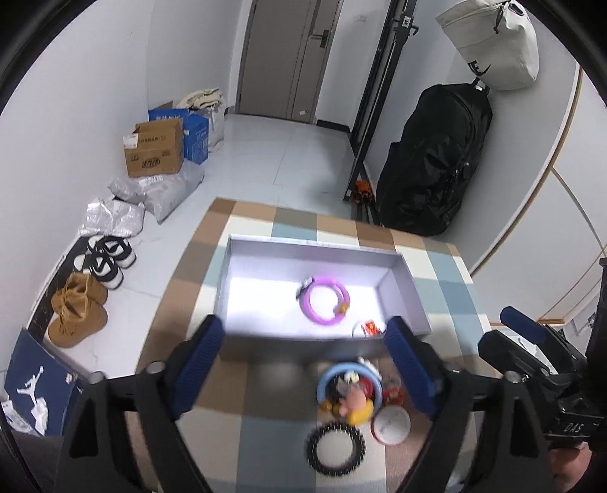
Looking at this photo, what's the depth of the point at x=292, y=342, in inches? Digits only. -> 6.2
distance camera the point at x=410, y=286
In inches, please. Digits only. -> 8.5
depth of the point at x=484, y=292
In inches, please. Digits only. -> 19.3
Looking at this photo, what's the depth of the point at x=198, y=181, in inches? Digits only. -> 40.7
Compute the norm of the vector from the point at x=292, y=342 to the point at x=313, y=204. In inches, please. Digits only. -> 40.7
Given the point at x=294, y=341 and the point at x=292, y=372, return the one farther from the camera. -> point at x=292, y=372
